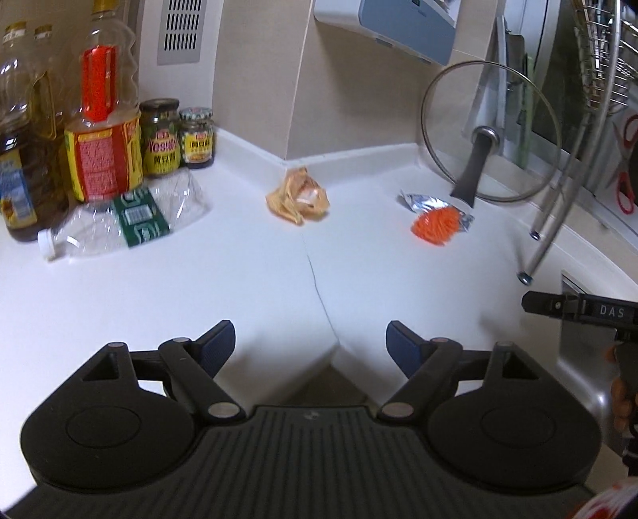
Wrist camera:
Of the surface at (355, 382) and the surface at (400, 247), the lower depth value goes to the surface at (355, 382).
Along the camera's viewing axis, the surface at (207, 25) is 38.2 cm out.
Looking through the camera, the surface at (360, 208) is about 45.7 cm away.
The z-distance from the camera to the surface at (194, 295) is 26.6 cm.
Taking depth into account, the surface at (355, 382) and the surface at (207, 25) are 57.9 cm apart.
Straight-line distance, the surface at (379, 208) to the surface at (360, 208): 3.9 cm.
